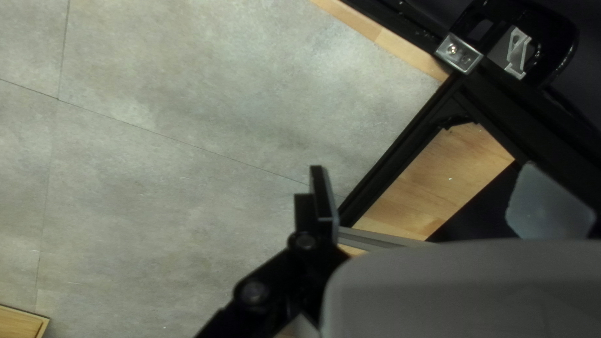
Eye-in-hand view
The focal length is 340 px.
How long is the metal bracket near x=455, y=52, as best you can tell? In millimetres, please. 36mm
